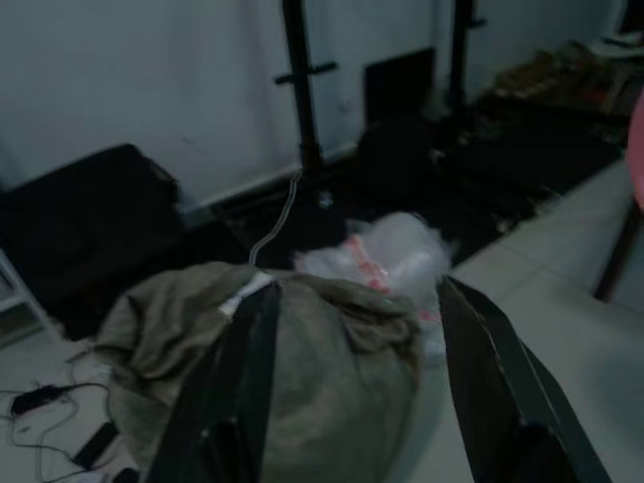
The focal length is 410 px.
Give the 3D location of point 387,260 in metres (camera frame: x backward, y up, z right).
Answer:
(-1.074, -0.050, 0.162)

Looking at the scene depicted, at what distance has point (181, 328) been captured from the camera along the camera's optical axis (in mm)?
683

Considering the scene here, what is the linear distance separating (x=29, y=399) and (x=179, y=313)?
72.5 cm

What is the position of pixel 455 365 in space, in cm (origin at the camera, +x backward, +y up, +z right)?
(-10.0, -3.0, 3.2)

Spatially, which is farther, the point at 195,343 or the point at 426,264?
the point at 426,264

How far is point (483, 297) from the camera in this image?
0.097 metres

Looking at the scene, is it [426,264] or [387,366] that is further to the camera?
[426,264]

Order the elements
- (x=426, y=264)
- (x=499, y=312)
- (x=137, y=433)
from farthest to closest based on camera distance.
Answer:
1. (x=426, y=264)
2. (x=137, y=433)
3. (x=499, y=312)

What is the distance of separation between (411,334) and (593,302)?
29.75 inches

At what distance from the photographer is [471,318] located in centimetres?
9.1

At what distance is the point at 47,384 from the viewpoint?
3.682 feet

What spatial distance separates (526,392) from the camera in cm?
7.0

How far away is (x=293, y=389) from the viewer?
64.4 centimetres

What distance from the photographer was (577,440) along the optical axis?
0.064 m

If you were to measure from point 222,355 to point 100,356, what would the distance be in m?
0.679

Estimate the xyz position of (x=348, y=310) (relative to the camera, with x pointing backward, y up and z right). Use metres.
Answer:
(-0.798, -0.135, 0.045)

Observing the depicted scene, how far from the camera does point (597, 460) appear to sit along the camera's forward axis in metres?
0.073

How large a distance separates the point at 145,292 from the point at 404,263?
0.625 m

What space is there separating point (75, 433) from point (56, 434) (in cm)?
4.8

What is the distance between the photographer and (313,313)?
718 millimetres

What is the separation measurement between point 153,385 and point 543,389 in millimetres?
705

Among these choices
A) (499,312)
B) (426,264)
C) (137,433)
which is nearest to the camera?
(499,312)
